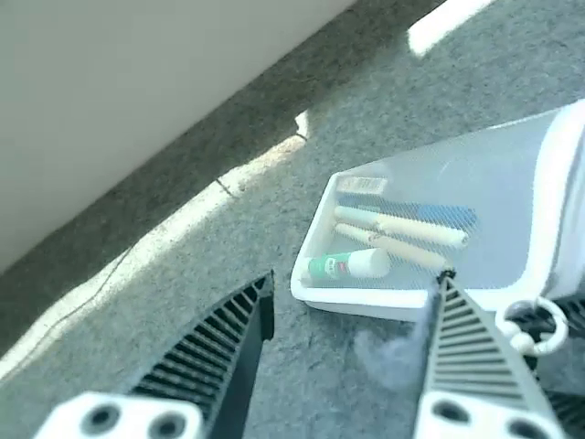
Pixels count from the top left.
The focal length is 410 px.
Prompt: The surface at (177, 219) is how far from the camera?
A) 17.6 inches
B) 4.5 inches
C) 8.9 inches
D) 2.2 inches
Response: A

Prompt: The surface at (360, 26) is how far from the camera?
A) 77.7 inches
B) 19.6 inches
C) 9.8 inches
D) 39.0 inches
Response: B

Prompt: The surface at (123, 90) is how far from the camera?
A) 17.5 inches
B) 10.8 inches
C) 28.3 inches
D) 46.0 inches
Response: A

